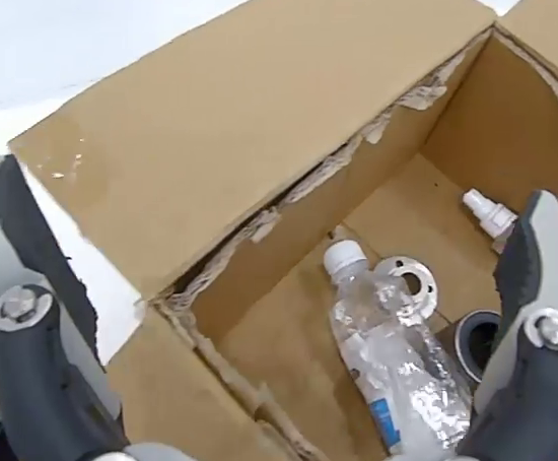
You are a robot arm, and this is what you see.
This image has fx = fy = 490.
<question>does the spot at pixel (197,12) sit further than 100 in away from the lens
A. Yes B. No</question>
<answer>B</answer>
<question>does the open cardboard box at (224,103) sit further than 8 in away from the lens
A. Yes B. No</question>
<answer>A</answer>
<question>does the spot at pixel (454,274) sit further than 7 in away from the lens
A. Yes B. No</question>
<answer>A</answer>
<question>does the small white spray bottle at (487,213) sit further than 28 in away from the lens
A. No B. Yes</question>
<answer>A</answer>
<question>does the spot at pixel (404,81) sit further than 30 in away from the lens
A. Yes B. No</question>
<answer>B</answer>
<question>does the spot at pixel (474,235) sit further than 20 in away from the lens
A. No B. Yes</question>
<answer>A</answer>
